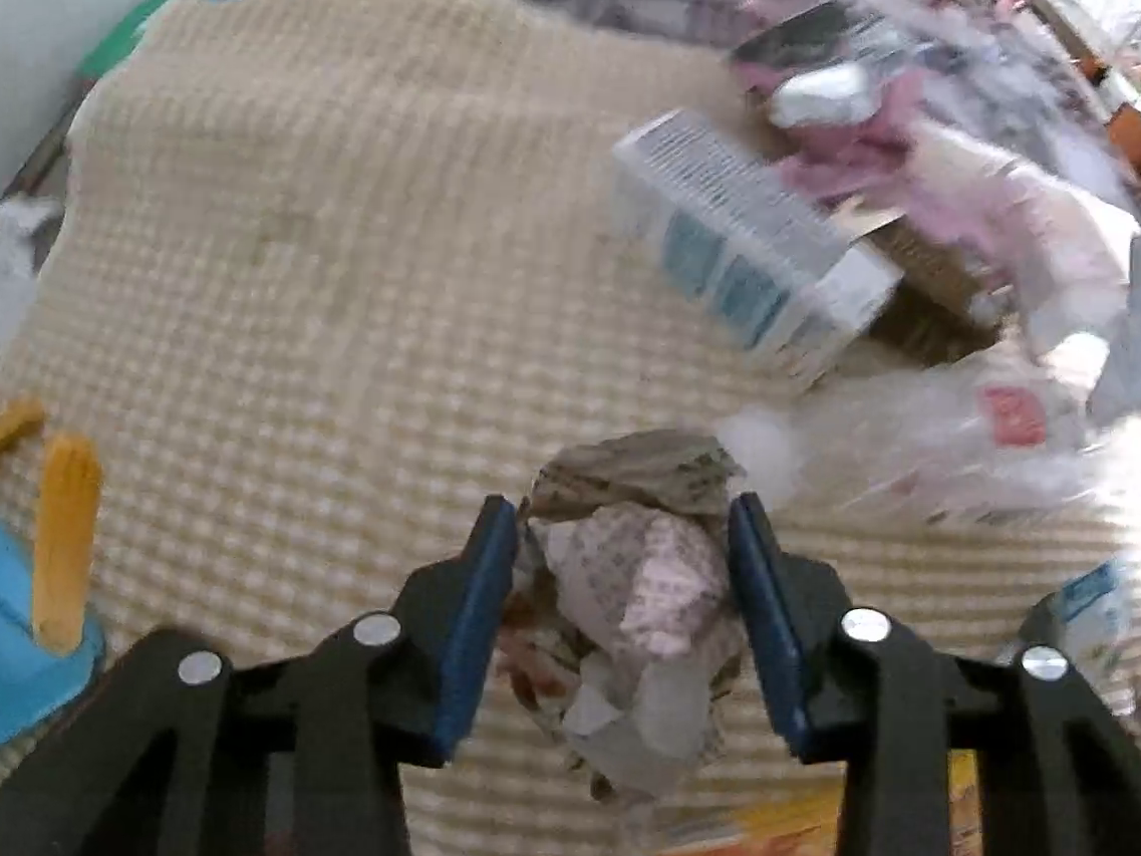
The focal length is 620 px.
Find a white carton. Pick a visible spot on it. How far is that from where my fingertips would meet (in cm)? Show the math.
Where the fingertips would meet: pixel (622, 516), depth ≈ 13.1 cm
White carton: pixel (750, 248), depth ≈ 20.5 cm
Forward = object depth − fingertip depth = 20.5 − 13.1 = 7.4 cm
Right of the fingertips ≈ 4.3 cm
Down from the fingertips ≈ -7.1 cm
Straight-line distance = √(forward² + right² + down²) = √(7.4² + 4.3² + (-7.1)²) = 11.1 cm
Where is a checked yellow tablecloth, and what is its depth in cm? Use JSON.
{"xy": [348, 248], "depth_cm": 22.6}
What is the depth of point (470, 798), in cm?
14.5
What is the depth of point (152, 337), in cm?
19.7
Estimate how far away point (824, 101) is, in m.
0.253
